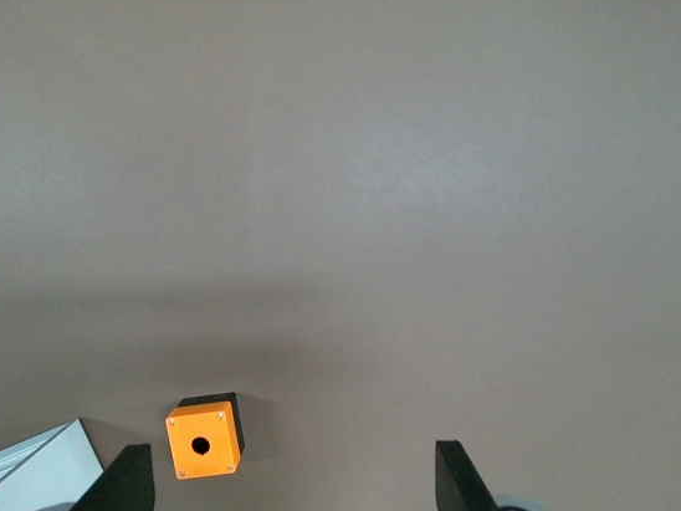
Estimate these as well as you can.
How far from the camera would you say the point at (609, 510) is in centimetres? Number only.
62.5

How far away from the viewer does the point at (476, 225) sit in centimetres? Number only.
59.5

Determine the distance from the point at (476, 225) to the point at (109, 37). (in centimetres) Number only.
49.7

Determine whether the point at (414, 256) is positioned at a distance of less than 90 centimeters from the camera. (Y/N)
Y

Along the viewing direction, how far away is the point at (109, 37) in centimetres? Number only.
57.5

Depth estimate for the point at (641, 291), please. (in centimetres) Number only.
60.2

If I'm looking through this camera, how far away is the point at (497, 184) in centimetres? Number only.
59.1

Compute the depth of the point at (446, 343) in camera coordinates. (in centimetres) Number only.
60.7

